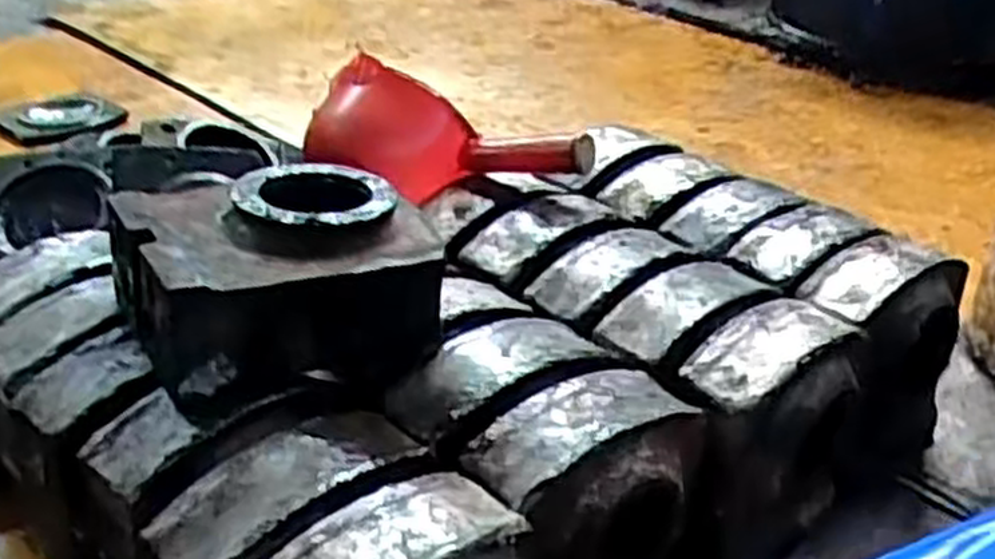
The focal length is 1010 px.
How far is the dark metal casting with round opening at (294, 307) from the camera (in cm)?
65.8
